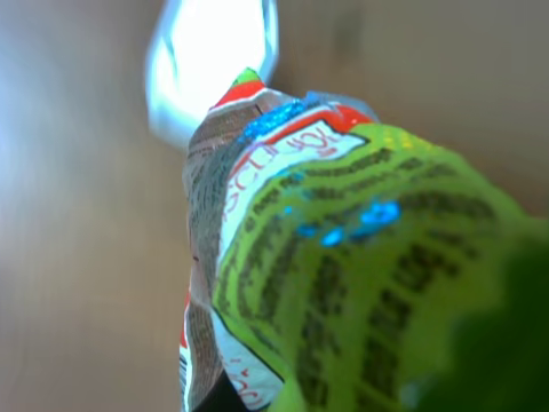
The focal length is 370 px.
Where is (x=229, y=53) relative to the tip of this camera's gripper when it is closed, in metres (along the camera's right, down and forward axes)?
(-0.043, -0.169, 0.231)

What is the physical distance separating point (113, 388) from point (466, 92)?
48.0 centimetres

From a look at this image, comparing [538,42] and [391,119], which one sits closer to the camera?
[538,42]

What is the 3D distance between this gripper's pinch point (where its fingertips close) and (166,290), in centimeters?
27.8

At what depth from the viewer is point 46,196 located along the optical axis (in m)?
0.333

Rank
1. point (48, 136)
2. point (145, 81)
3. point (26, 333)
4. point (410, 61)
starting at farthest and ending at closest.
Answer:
1. point (410, 61)
2. point (145, 81)
3. point (48, 136)
4. point (26, 333)

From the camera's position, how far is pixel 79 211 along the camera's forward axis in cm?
33.8

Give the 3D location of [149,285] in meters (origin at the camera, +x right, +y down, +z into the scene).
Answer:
(-0.115, 0.073, 0.346)

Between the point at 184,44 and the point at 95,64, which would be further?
the point at 95,64

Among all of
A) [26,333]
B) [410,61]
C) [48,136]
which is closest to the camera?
[26,333]

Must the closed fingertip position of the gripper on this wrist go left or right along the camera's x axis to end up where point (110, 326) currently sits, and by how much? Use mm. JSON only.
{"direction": "left", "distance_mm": 148}

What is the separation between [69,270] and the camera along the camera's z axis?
0.330 meters

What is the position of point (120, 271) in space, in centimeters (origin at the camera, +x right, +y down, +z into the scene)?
(-13.9, 6.0, 34.1)

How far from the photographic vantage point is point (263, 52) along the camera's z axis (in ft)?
1.123

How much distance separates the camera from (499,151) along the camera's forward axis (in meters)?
0.484

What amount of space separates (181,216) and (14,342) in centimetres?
16.9

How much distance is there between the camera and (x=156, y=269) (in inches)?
13.74

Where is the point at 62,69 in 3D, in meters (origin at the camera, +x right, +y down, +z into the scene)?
(-0.198, -0.128, 0.352)

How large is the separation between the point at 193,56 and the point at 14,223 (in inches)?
8.27

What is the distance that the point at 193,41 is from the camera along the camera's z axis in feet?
1.038

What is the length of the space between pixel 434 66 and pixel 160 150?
318 millimetres

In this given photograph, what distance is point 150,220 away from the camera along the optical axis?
354 millimetres

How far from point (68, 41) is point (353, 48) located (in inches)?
12.11

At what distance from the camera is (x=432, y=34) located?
38.5 cm

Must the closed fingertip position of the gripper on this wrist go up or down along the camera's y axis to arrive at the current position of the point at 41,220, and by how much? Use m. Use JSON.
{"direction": "up", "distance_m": 0.022}

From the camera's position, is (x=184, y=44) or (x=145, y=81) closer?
(x=184, y=44)

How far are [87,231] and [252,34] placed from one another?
0.752ft
